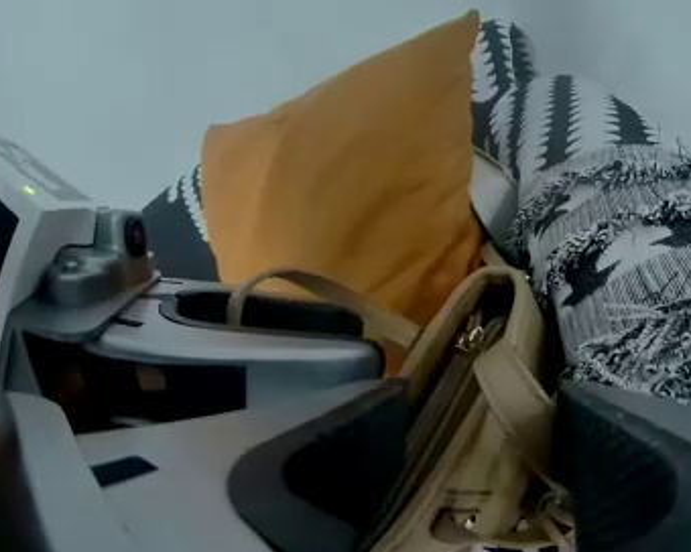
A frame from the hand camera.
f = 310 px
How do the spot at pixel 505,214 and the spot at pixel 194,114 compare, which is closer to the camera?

The spot at pixel 505,214

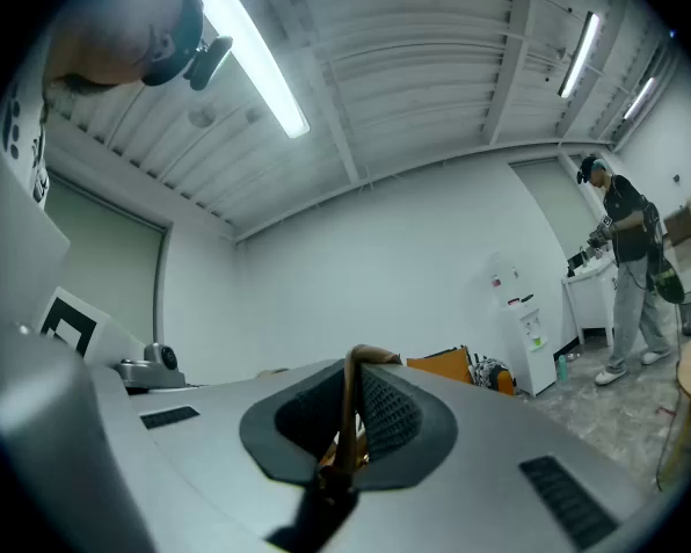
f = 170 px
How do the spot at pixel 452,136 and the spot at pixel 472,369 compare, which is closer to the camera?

The spot at pixel 472,369

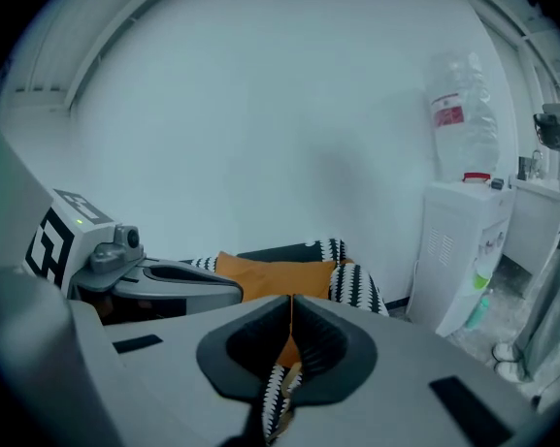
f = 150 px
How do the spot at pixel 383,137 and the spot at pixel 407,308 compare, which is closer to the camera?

The spot at pixel 383,137

